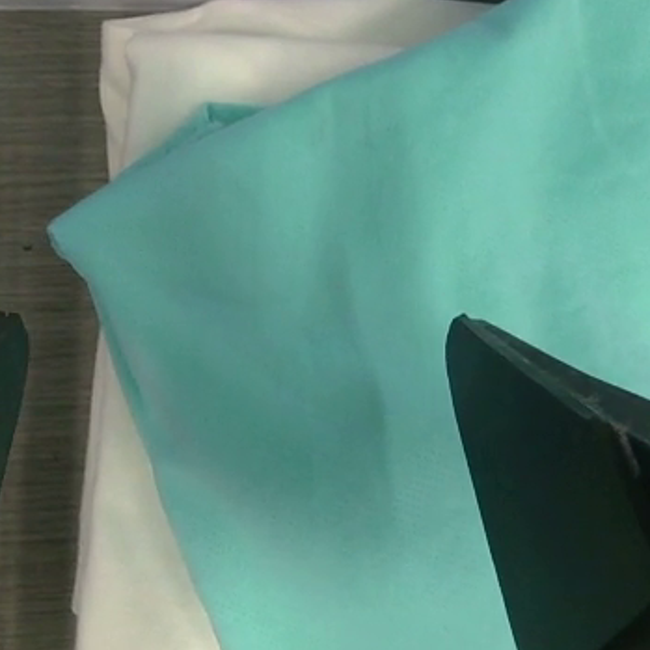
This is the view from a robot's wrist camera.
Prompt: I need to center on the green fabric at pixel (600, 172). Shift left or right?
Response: That's right.

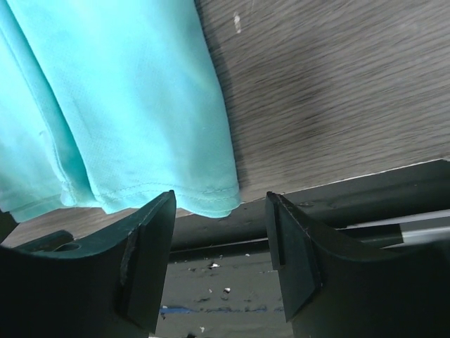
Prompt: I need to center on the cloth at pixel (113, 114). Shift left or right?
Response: That's left.

